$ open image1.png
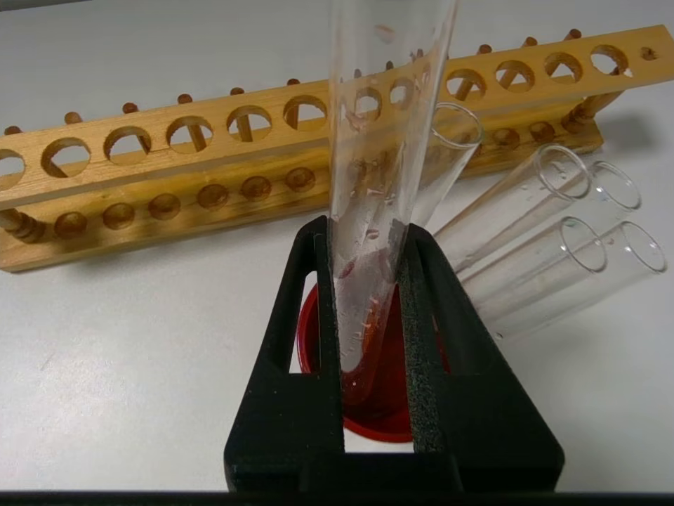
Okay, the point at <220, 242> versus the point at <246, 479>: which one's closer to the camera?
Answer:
The point at <246, 479>.
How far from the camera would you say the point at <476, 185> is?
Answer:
Approximately 33.0 centimeters.
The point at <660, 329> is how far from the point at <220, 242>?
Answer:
Approximately 30.1 centimeters.
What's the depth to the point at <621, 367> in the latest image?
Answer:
Approximately 29.8 centimeters.
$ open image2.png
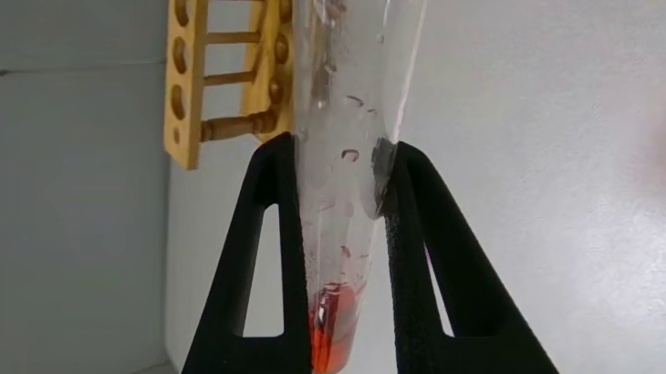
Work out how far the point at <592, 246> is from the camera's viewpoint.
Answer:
Approximately 26.2 centimeters.
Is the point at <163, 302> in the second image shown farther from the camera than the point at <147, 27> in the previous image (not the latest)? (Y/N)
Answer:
Y.
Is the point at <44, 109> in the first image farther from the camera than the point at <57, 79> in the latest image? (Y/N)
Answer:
N.
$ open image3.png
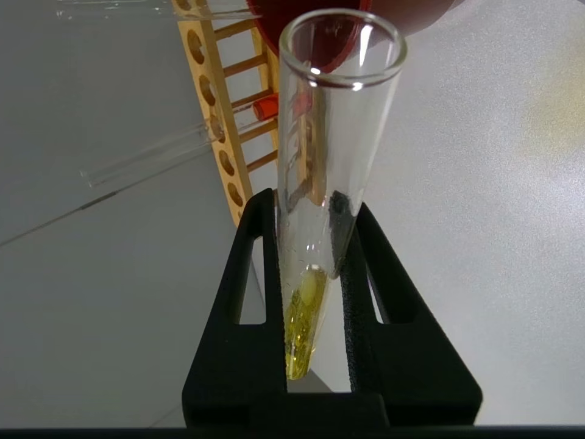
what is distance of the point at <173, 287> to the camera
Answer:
Approximately 59.9 centimeters.
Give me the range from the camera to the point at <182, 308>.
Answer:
Approximately 62.4 centimeters.
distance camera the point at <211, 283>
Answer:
Approximately 64.3 centimeters.
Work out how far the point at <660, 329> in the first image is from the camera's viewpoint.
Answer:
Approximately 30.8 centimeters.
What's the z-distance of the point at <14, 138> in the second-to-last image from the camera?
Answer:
Approximately 53.2 centimeters.
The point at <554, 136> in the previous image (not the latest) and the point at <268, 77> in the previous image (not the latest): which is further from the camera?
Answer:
The point at <268, 77> in the previous image (not the latest).
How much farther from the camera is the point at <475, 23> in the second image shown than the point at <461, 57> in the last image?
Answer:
7.2 centimeters.
